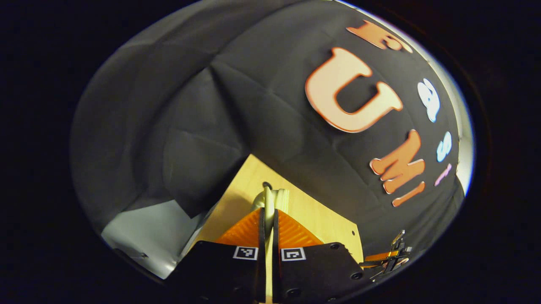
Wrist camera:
### For this image, determine the depth of the point at <192, 93>.
A. 51.2cm
B. 25.5cm
A

### Find the distance between the point at <217, 147> and the camera.
A. 68.1cm
B. 106.8cm
C. 43.4cm
D. 27.6cm
A

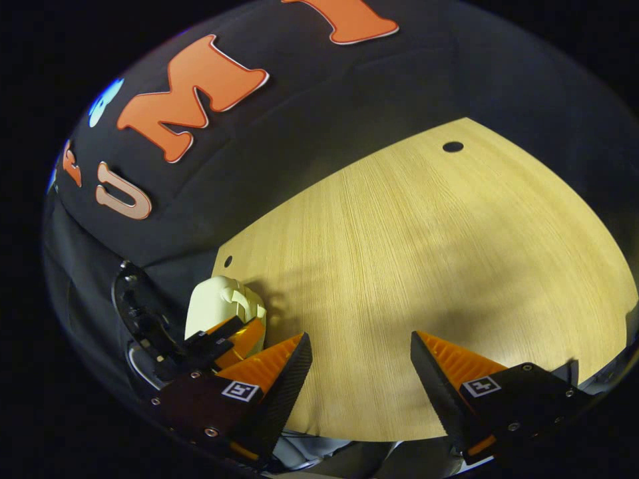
### For this image, determine the depth of the point at <289, 116>.
A. 27.3cm
B. 63.3cm
C. 41.6cm
D. 17.9cm
C

### Find the distance between the point at <451, 142> and the camera.
A. 26.1cm
B. 40.5cm
C. 62.7cm
B

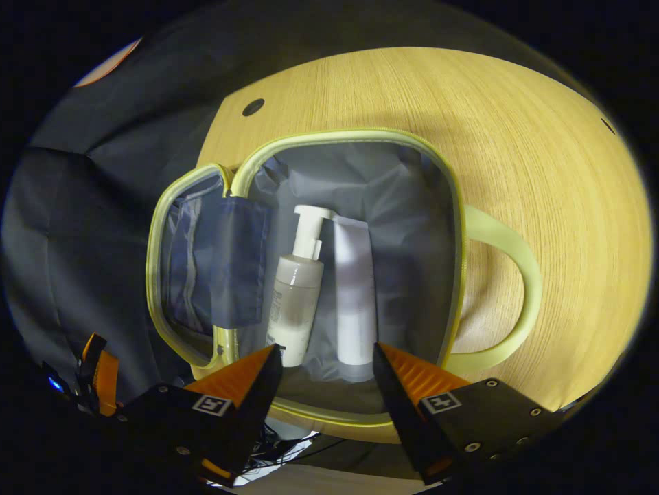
### For this image, determine the depth of the point at <490, 345>.
A. 9.2cm
B. 16.5cm
B

### Find the distance between the point at <331, 212> and the camera.
A. 47.6cm
B. 21.9cm
B

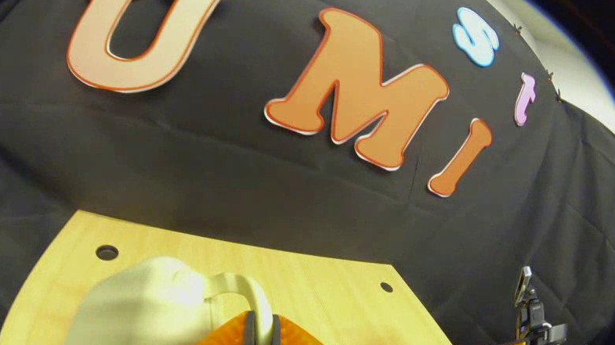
### For this image, determine the depth of the point at <54, 278>.
A. 21.6cm
B. 12.7cm
C. 36.7cm
A

### Find the distance between the point at <188, 108> and the camera.
A. 68.4cm
B. 36.9cm
B

